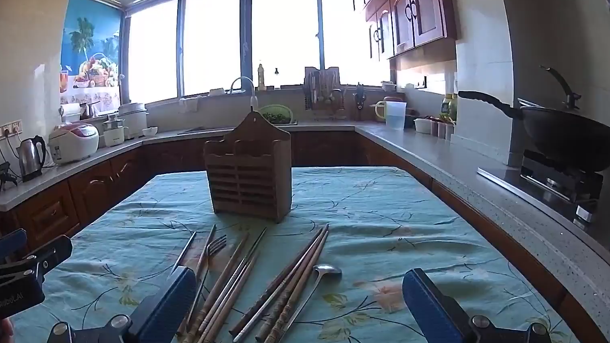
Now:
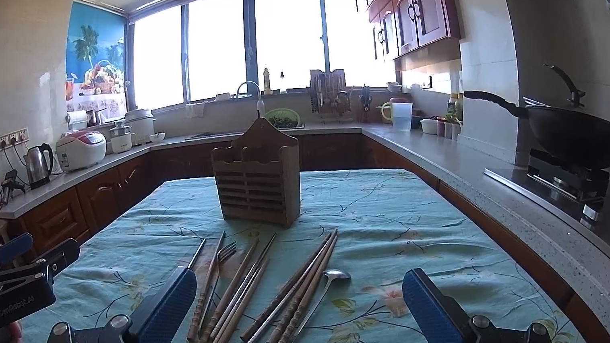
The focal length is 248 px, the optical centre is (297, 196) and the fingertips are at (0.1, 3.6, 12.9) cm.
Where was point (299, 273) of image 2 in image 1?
[289, 267]
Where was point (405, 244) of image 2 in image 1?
[397, 241]
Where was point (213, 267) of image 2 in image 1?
[203, 261]
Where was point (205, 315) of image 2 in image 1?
[194, 308]
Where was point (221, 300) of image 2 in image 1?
[210, 293]
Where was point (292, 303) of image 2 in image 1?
[282, 297]
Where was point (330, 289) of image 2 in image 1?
[320, 284]
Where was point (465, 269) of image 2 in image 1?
[457, 266]
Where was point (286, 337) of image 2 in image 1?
[275, 332]
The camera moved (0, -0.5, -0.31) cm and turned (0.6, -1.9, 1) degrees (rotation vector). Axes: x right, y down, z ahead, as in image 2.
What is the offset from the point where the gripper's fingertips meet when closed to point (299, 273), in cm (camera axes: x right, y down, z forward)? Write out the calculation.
In image 1: (289, 267)
Lens distortion: small
Corrected for the turn = (289, 267) rotated by (-0.6, 1.9, -1) degrees = (298, 270)
Disparity in y = 270 - 273 = -3 px, too small to triangulate
Depth by eye ≈ 29.0 cm
Right of the camera ≈ 0.2 cm
Down from the camera ≈ 9.3 cm
Offset = (right, down, depth) - fingertips = (0.2, 9.3, 29.0) - (0.1, 3.6, 12.9) = (0.1, 5.7, 16.1) cm
If I closed now, would that point be between the fingertips? no
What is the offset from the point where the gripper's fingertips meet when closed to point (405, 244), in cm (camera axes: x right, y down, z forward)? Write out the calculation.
In image 1: (397, 241)
Lens distortion: small
Corrected for the turn = (397, 241) rotated by (-0.6, 1.9, -1) degrees = (408, 242)
Disparity in x = 408 - 405 = 3 px, too small to triangulate
Depth by eye ≈ 32.5 cm
Right of the camera ≈ 15.4 cm
Down from the camera ≈ 6.9 cm
Offset = (right, down, depth) - fingertips = (15.4, 6.9, 32.5) - (0.1, 3.6, 12.9) = (15.3, 3.3, 19.6) cm
If I closed now, would that point be between the fingertips? no
